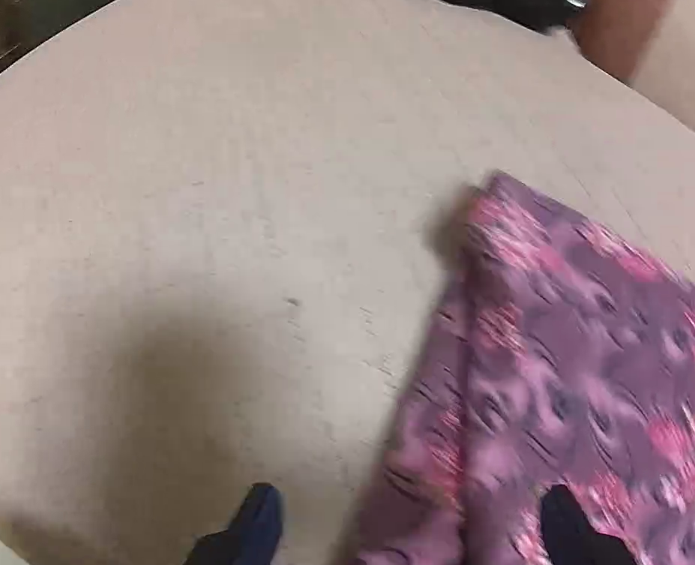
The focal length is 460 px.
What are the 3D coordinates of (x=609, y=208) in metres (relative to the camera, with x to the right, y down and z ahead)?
(0.200, -0.065, 0.317)

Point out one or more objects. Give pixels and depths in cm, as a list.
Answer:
- pink bolster (630, 1): 44.6 cm

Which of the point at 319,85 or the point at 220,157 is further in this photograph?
the point at 319,85

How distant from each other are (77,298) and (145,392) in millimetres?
74

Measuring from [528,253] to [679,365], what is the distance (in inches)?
4.19

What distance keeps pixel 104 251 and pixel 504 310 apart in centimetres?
22.0

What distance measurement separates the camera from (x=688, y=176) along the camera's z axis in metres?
0.383

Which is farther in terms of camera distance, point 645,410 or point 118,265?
point 118,265

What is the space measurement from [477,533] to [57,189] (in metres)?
0.322

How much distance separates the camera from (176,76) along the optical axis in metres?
0.351

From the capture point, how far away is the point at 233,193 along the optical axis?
0.898ft

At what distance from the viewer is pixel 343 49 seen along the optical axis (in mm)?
395

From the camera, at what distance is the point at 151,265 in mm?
240

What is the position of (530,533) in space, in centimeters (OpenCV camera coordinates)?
(7.0, 9.6, 15.0)

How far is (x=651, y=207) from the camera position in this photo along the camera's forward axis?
0.332 metres

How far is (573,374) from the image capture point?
193 millimetres

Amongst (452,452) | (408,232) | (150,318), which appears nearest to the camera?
(452,452)

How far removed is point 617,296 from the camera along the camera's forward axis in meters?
0.216
